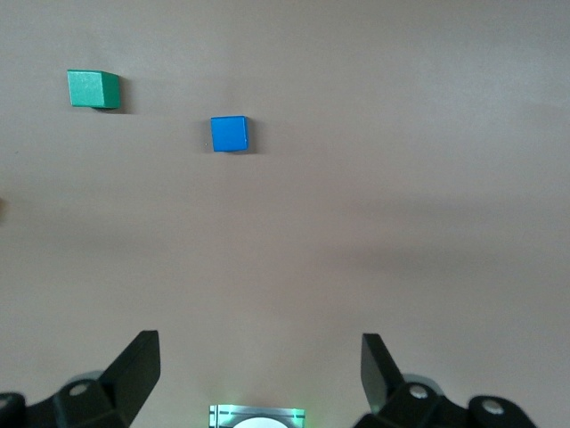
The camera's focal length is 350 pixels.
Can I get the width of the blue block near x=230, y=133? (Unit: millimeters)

56 mm

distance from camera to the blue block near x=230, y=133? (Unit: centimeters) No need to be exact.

51 cm

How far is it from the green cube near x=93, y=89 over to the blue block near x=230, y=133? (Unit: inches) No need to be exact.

8 in

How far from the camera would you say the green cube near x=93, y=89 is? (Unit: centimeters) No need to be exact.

49 cm

